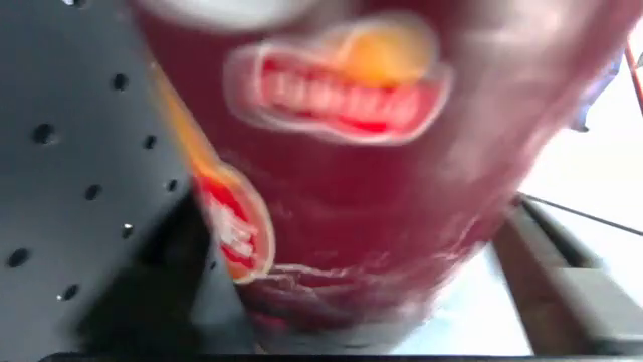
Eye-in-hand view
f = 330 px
Does the spot at pixel (443, 334) sit beyond the 10 inches mark from the camera? (Y/N)
N
between the spot at pixel (165, 130) and the spot at pixel (474, 308) which is further from camera
the spot at pixel (474, 308)
Is the spot at pixel (144, 115) less than 2.1 inches out from the lens? (Y/N)
N
Which has the larger distance to the camera, the spot at pixel (48, 146) or the spot at pixel (140, 223)?
the spot at pixel (140, 223)
Can you tell how far the spot at pixel (483, 303) is from the camera? No need to be exact.
8 inches
How far are the spot at pixel (483, 303) and the spot at pixel (165, 130) from each other? No need to be exact.
8 inches
